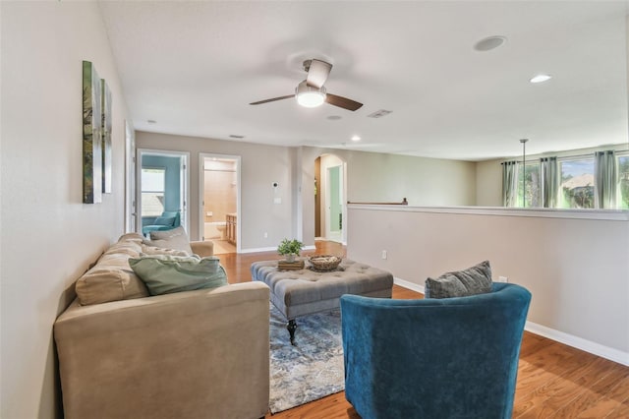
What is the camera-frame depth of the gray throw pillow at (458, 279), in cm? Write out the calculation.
Edge pixels: (424, 292), (492, 275)
Real span across the line of sight: about 32.7 cm
Apparent span = sqrt((492 - 424)^2 + (292 - 275)^2) = 70 px
Focal length: about 290 px
Distance = focal length * real span / apparent span = 290 * 32.7 / 70 = 135.5 cm
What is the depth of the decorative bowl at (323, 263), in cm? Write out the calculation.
Edge pixels: (308, 261), (341, 261)
Real span across the line of sight: about 32.5 cm
Apparent span = 341 - 308 = 33 px
Distance = focal length * real span / apparent span = 290 * 32.5 / 33 = 285.6 cm
